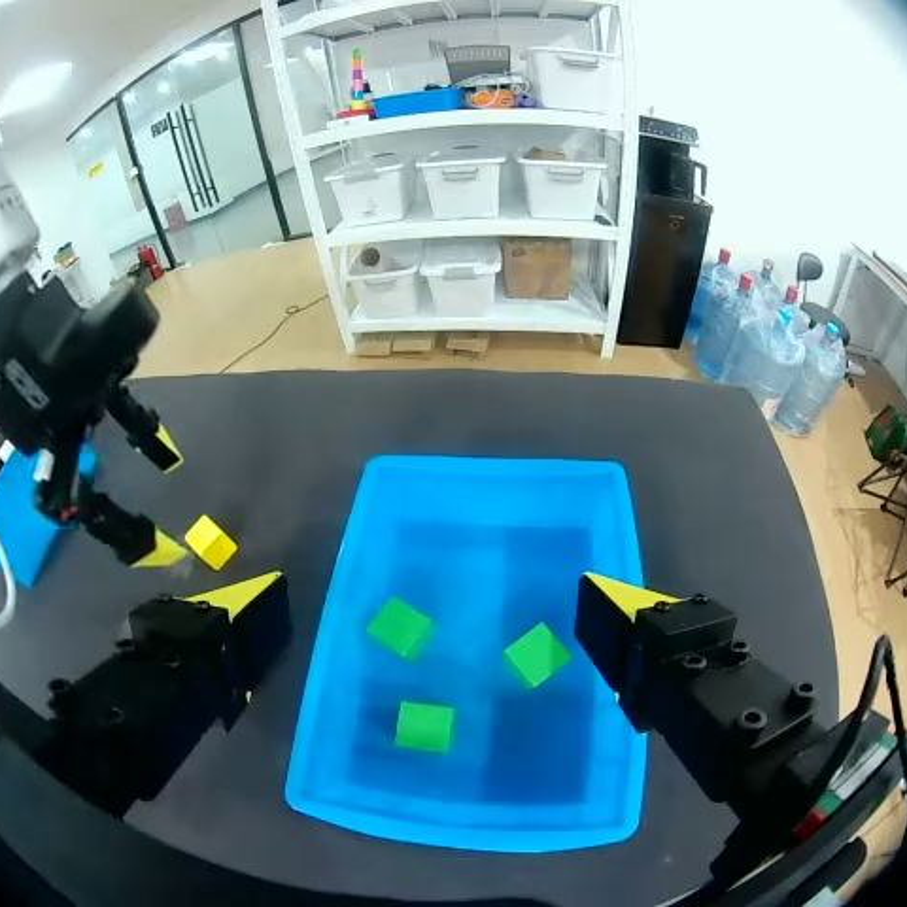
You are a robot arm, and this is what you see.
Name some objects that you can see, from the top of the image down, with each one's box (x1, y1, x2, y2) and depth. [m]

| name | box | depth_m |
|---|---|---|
| white metal shelf | [300, 108, 624, 149] | 0.990 |
| white plastic storage box | [418, 145, 506, 219] | 1.123 |
| white plastic storage box | [325, 153, 414, 227] | 1.187 |
| white plastic storage box | [518, 155, 608, 221] | 1.087 |
| white plastic storage box | [419, 240, 503, 317] | 1.379 |
| white plastic storage box | [348, 242, 421, 319] | 1.410 |
| large plastic water bottle | [684, 248, 737, 342] | 1.194 |
| large plastic water bottle | [695, 274, 754, 382] | 1.166 |
| white metal shelf | [350, 280, 607, 334] | 1.480 |
| large plastic water bottle | [731, 306, 805, 419] | 0.947 |
| blue plastic tray | [285, 457, 646, 852] | 0.283 |
| yellow cube | [185, 514, 238, 571] | 0.281 |
| green cube | [367, 597, 435, 661] | 0.223 |
| green cube | [505, 622, 571, 688] | 0.201 |
| green cube | [395, 701, 455, 752] | 0.179 |

